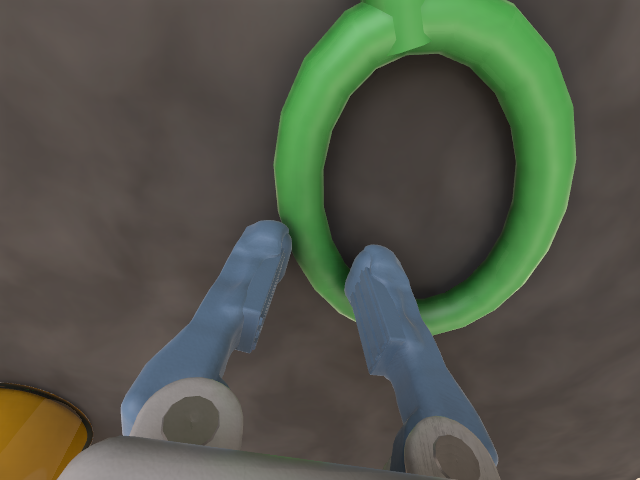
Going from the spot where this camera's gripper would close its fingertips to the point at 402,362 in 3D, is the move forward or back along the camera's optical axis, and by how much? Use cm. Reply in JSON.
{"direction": "back", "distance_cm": 3.3}

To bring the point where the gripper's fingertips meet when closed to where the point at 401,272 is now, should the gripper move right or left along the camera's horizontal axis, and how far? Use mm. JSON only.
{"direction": "right", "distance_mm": 27}

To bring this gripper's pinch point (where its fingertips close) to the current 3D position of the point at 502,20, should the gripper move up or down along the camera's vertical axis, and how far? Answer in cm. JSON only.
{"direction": "up", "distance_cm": 5.9}

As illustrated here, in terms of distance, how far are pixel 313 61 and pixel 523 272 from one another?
10.0 cm

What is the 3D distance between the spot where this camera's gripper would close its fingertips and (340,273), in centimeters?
1.0

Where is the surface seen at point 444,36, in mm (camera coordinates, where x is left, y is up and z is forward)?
(-30, 50, 83)

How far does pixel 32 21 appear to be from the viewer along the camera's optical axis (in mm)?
95

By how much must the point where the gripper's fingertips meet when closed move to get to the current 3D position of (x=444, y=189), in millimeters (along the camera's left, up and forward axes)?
(-45, 25, 0)

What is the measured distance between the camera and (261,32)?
0.097 metres

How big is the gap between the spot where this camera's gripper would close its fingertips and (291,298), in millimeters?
36

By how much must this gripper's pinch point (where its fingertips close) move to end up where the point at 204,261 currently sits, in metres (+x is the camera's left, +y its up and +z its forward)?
(0.047, -0.002, 0.018)

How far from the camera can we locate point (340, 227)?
13.2 cm

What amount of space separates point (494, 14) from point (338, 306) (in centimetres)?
10.1

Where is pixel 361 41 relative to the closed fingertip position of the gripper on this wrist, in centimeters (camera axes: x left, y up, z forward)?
(-1.0, 5.6, -4.0)

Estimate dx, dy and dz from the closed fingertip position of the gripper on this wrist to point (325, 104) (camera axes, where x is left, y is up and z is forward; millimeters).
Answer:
(-2, 43, -31)

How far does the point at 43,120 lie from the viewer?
0.110 m

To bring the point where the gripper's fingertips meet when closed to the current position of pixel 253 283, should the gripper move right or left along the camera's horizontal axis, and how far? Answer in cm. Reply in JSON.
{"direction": "left", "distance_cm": 1.8}

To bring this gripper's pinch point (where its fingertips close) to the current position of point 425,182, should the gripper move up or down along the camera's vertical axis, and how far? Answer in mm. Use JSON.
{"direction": "up", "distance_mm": 28}

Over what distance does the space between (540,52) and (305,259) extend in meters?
0.088

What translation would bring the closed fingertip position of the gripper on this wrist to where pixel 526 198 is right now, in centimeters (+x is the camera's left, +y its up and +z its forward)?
(-6.7, 2.1, -1.3)
